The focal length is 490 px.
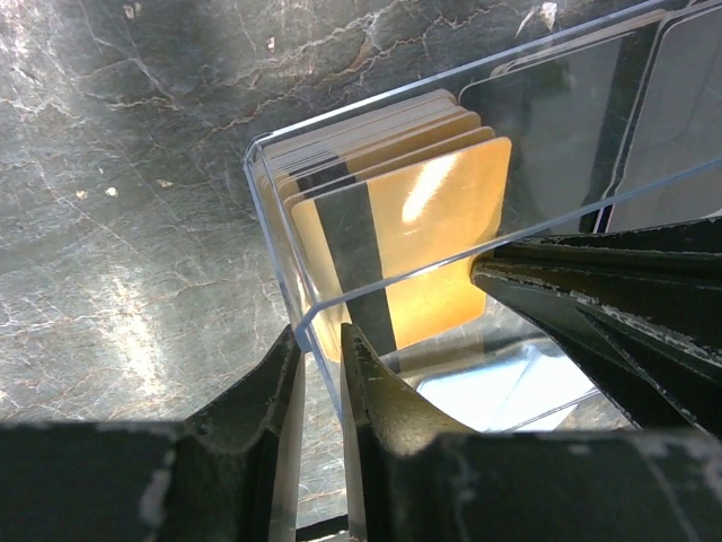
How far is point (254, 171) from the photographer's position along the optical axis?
13.1 cm

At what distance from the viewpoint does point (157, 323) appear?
16.0 cm

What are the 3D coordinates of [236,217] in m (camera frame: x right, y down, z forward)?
(-0.037, -0.016, 0.142)

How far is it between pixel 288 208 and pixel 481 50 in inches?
2.70

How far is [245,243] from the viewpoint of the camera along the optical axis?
150 mm

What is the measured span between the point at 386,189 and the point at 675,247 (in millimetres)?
66

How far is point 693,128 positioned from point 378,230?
4.71 inches

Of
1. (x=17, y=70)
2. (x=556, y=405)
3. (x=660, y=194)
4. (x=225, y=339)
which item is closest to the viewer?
(x=17, y=70)

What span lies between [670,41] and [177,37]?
0.138m

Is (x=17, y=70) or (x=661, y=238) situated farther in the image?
(x=661, y=238)

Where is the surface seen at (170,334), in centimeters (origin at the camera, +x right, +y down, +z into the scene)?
(-6.6, 2.2, 16.6)

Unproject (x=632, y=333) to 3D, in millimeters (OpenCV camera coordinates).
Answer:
(66, 15, 123)

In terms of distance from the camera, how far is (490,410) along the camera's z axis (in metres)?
0.277

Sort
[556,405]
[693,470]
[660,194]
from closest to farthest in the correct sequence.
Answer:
[693,470] → [660,194] → [556,405]

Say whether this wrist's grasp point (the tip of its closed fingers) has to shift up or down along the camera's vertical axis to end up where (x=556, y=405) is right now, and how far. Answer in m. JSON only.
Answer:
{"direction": "down", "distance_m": 0.065}

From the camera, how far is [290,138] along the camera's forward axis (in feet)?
0.422

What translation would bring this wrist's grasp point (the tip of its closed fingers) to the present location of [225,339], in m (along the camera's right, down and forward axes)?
(-0.038, 0.006, 0.028)

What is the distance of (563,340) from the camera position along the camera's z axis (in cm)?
14.8

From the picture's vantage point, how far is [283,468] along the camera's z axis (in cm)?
7.1

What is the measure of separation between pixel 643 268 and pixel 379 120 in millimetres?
72

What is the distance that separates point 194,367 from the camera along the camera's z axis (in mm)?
182

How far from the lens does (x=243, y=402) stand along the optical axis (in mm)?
86

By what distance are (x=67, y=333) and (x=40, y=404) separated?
0.129 feet

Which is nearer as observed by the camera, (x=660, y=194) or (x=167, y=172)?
(x=167, y=172)

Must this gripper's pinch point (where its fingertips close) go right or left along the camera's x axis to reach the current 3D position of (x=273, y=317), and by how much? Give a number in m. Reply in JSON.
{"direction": "left", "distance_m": 0.021}

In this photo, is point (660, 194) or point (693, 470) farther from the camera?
point (660, 194)

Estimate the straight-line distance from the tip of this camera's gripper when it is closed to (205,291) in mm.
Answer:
42
